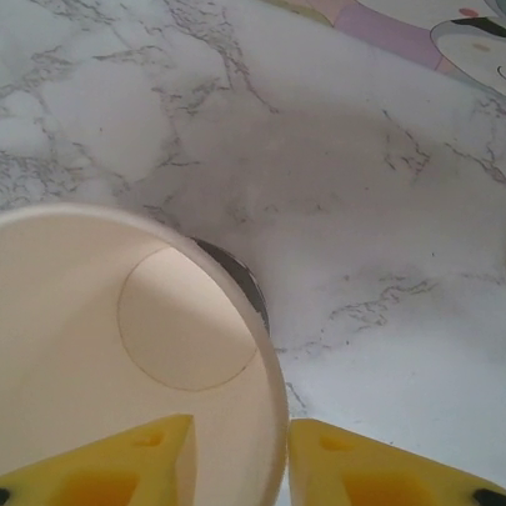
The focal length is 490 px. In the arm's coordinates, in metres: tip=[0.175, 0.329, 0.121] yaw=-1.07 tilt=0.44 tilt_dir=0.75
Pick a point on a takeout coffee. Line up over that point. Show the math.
Takeout coffee: at (78, 360)
Where the gripper would land: (273, 329)
Error right in the image ≈ -0.065 m
Error up in the image ≈ -0.003 m
Image right, in the arm's axes = (cos(yaw), sin(yaw)) = (cos(-1.07), sin(-1.07)) = (0.480, -0.877)
Image up, in the arm's axes = (-sin(yaw), cos(yaw)) = (0.877, 0.480)
Move = error right × image right + error up × image up = -0.065 × (0.480, -0.877) + (-0.003) × (0.877, 0.480) = (-0.034, 0.056) m
New position = tip + move = (0.175, 0.329) + (-0.034, 0.056) = (0.141, 0.385) m
Distance to move = √((-0.034)² + 0.056²) = 0.066 m
Lined up before moving (within 0.02 m)? 0.066 ≥ 0.02, so no
